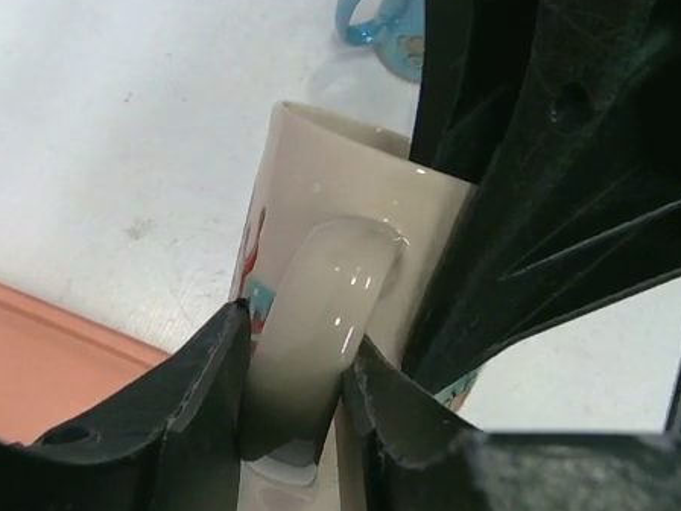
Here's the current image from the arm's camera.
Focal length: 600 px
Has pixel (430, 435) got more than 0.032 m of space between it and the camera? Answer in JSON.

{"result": true}

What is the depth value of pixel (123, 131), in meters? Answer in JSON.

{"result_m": 0.436}

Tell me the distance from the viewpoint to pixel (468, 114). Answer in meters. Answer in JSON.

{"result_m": 0.139}

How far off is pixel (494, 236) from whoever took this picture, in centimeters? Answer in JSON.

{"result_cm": 13.2}

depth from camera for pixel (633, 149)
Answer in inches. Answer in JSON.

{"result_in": 5.4}

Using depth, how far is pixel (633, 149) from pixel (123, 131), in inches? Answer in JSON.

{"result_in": 15.0}

